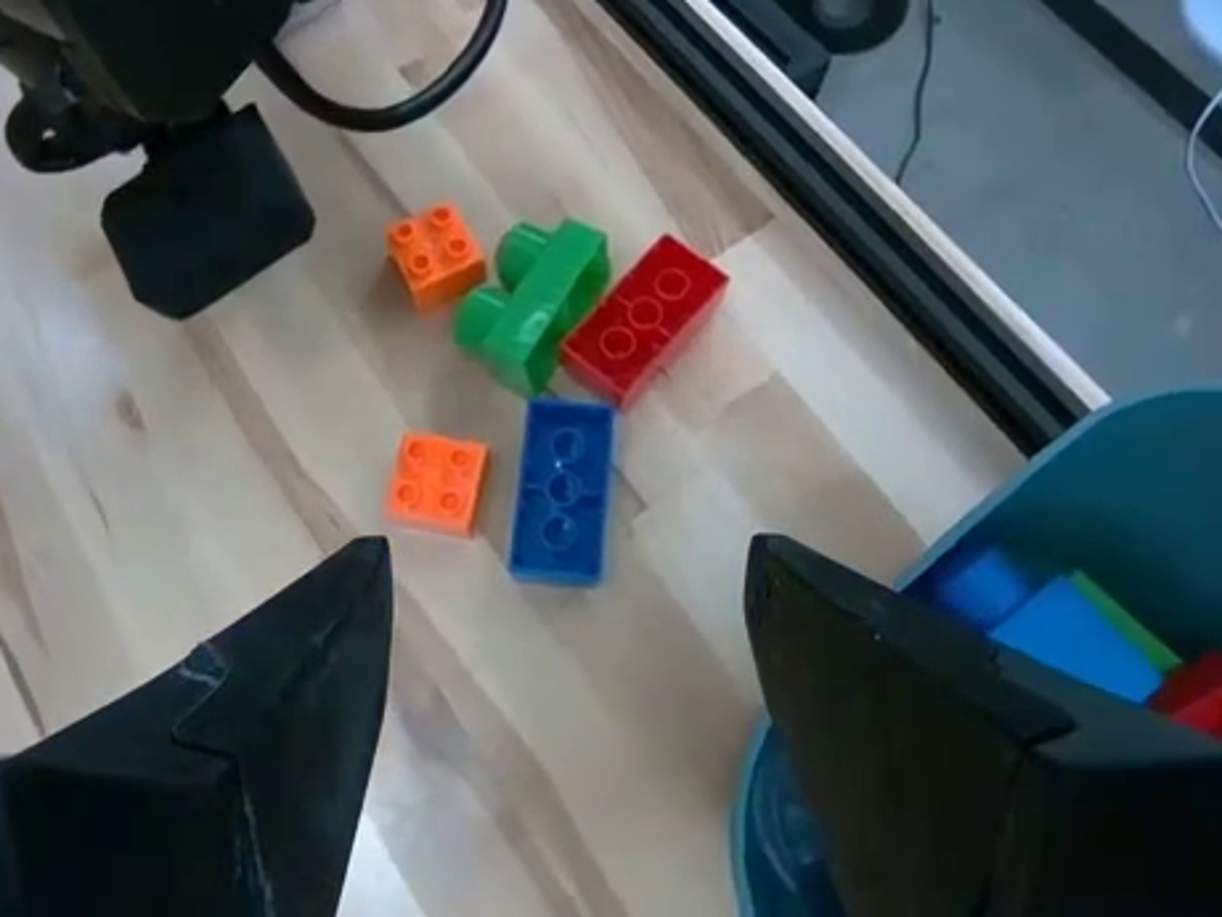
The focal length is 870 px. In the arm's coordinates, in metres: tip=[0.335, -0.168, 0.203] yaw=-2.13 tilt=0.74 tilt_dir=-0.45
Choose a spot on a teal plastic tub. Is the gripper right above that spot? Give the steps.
Teal plastic tub: pixel (1191, 494)
Going straight down, the gripper lands at: (597, 702)
Offset right in the image ≈ 0.164 m
Offset up in the image ≈ 0.047 m
Image right, in the arm's axes = (cos(yaw), sin(yaw)) = (cos(-2.13), sin(-2.13)) = (-0.531, -0.848)
Image up, in the arm's axes = (-sin(yaw), cos(yaw)) = (0.848, -0.531)
Move = offset right × image right + offset up × image up = 0.164 × (-0.531, -0.848) + 0.047 × (0.848, -0.531) = (-0.047, -0.164) m
Target = tip + move = (0.335, -0.168) + (-0.047, -0.164) = (0.288, -0.332) m
Length of the move = √((-0.047)² + (-0.164)²) = 0.171 m
Lined up (within 0.02 m)? 0.171 ≥ 0.02, so no
